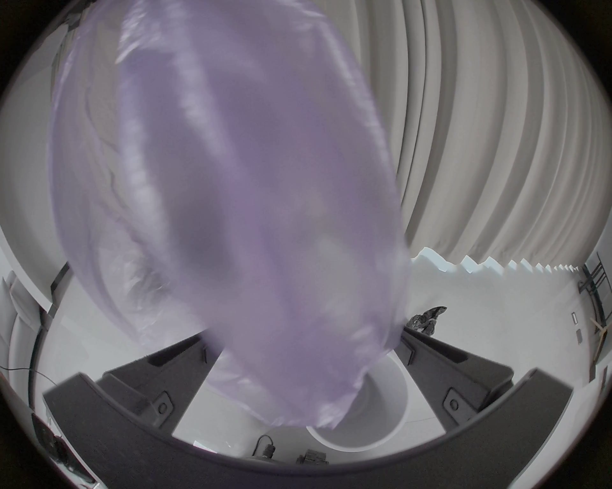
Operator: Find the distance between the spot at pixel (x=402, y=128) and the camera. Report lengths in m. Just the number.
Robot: 0.38
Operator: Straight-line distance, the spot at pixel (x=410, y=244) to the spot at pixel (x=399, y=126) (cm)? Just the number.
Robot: 53
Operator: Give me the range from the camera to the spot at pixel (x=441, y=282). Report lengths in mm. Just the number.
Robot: 648
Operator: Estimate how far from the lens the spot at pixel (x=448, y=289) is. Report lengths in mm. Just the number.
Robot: 616
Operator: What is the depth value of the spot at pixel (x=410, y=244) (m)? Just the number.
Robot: 0.70
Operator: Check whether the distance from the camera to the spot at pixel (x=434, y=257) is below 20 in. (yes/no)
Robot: no
